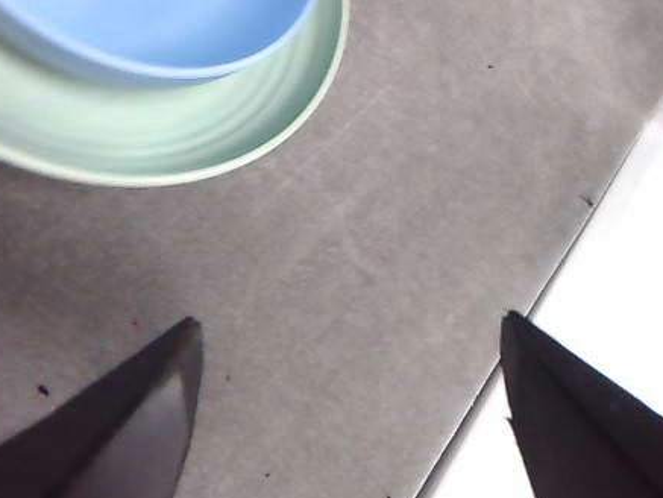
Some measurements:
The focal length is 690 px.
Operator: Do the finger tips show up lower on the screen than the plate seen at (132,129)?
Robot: Yes.
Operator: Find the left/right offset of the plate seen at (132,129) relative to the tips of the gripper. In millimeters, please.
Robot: Left: 97 millimeters.
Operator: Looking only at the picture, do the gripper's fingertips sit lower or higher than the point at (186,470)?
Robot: Higher.
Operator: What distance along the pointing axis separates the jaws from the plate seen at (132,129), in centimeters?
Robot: 18.3 centimeters.
